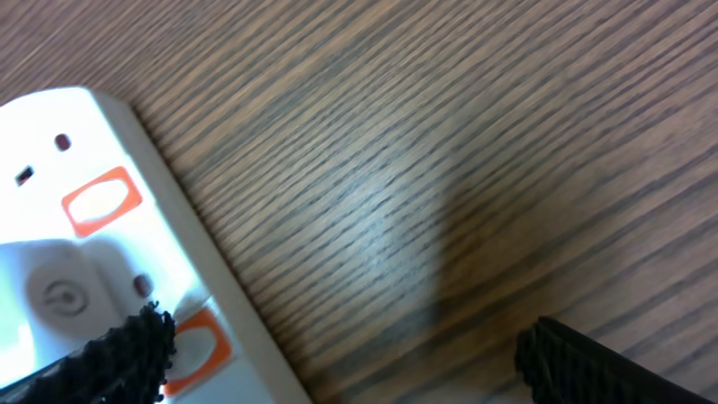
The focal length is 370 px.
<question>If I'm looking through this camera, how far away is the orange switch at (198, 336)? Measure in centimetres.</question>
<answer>That's 10.6 centimetres.</answer>
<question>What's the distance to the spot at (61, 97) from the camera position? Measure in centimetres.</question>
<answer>Approximately 12.1 centimetres.</answer>
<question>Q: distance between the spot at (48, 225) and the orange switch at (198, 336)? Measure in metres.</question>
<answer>I get 0.060 metres.</answer>
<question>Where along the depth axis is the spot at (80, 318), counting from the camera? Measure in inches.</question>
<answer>Maybe 3.3 inches.</answer>
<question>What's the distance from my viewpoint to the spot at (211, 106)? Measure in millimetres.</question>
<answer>The spot at (211, 106) sits about 138 millimetres away.</answer>
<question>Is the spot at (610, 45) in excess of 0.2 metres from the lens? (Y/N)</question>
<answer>N</answer>
